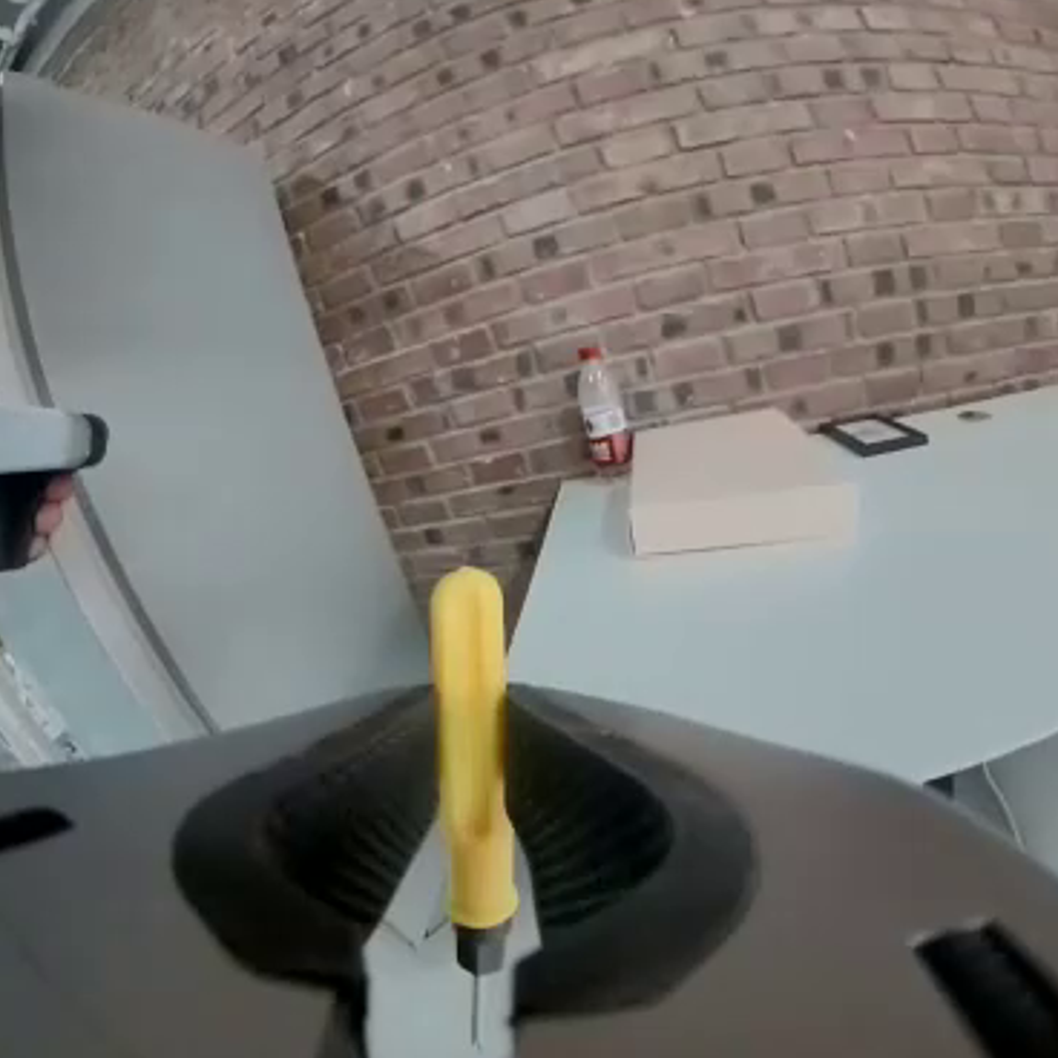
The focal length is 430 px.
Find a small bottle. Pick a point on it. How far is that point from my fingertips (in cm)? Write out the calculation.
Where the fingertips would meet: at (453, 680), depth ≈ 10.7 cm
Small bottle: at (599, 409), depth ≈ 67.8 cm
Ahead = object depth − fingertip depth = 67.8 − 10.7 = 57.1 cm
Right of the fingertips ≈ 19.7 cm
Down from the fingertips ≈ -15.9 cm
Straight-line distance = √(ahead² + right² + down²) = √(57.1² + 19.7² + (-15.9)²) = 62.5 cm
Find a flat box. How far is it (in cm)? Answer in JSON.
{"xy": [734, 490], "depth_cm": 42.7}
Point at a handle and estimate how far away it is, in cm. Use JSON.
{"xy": [470, 717], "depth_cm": 10.8}
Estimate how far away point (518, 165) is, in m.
0.639
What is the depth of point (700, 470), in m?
0.506
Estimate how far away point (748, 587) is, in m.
0.368
